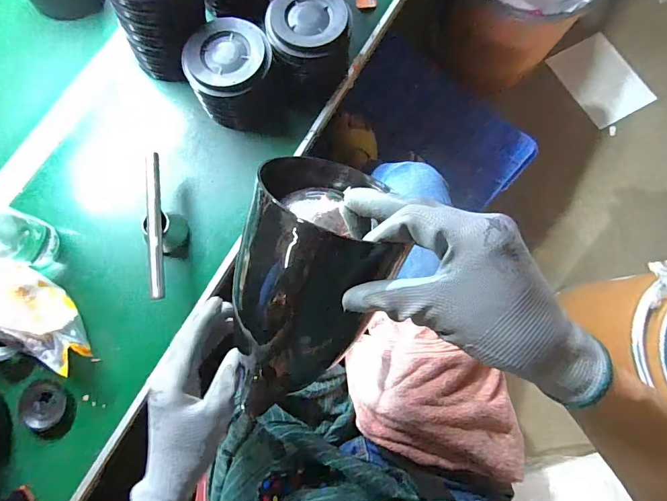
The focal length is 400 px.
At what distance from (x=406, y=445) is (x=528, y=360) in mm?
299

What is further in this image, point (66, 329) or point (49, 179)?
point (49, 179)

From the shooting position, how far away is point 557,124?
143.7 cm

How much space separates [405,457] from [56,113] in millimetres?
732

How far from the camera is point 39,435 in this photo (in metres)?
0.508

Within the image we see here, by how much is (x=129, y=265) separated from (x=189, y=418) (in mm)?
316

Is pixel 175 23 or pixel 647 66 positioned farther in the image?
pixel 647 66

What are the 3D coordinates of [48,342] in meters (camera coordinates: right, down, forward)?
(-0.357, 0.114, 0.487)

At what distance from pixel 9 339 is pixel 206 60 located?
17.46 inches

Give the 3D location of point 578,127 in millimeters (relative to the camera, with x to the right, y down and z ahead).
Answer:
(856, -436, 1424)

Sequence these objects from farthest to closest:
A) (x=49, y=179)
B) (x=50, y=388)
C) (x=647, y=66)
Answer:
(x=647, y=66) > (x=49, y=179) > (x=50, y=388)

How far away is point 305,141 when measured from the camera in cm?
61.5

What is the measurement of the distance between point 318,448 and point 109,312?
1.105 ft

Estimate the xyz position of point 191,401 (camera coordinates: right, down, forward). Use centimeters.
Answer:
(-12.7, 13.3, 35.9)

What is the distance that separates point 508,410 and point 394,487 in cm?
15.9

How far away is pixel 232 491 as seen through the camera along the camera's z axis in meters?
0.478

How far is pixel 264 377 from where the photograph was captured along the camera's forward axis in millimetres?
353

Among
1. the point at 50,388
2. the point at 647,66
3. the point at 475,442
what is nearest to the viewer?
the point at 475,442

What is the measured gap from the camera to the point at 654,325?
0.916 metres

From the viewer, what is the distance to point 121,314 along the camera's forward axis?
55.3 cm

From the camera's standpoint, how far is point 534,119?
1.452m

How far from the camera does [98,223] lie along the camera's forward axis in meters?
0.600

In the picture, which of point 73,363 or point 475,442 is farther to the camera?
point 73,363
